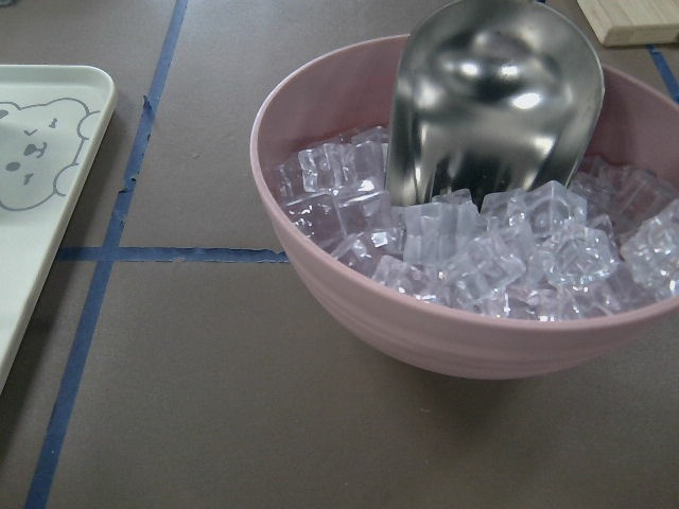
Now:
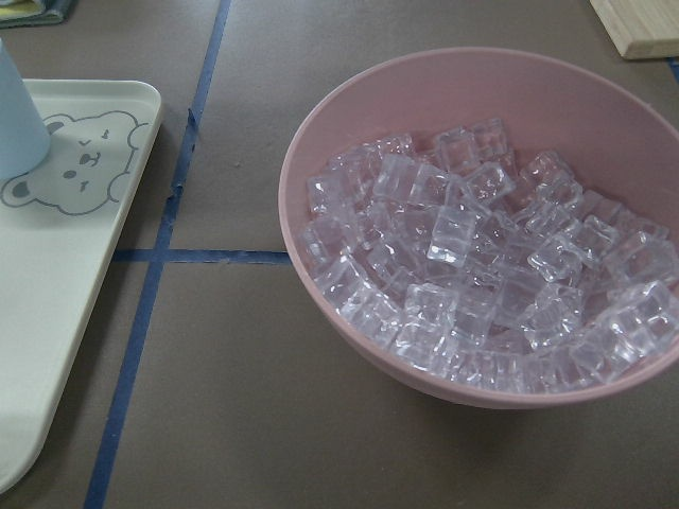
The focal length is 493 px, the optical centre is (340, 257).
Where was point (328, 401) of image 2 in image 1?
[289, 410]
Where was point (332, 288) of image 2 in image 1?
moved
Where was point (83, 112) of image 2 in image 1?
[29, 100]
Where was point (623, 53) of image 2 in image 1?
[602, 39]
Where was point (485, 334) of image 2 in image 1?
moved
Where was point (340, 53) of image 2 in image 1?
[307, 38]
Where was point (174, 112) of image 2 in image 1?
[128, 100]
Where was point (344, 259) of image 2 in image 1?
moved
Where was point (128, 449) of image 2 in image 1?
[68, 467]
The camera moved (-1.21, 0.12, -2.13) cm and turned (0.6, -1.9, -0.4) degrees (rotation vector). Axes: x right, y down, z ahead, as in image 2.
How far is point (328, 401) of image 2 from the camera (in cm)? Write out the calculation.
Match in image 1: (289, 410)
Lens distortion: small
With the camera's turn undone = (289, 410) rotated by (-0.6, 1.9, 0.4) degrees = (304, 415)
Shift in x = 304 - 328 = -24 px
Pixels from centre = 304 - 340 = -36 px
Depth = (focal length * move right - pixels from centre * move ahead) / shift = (493 * (-1.21) - (-36) * (-2.13)) / (-24) = (-596.53 - 76.68) / (-24) = -673.21 / (-24) = 28.1 cm
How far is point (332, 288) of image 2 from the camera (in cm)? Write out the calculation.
Match in image 1: it moved, so can't triangulate
Depth by eye ~ 22.5 cm
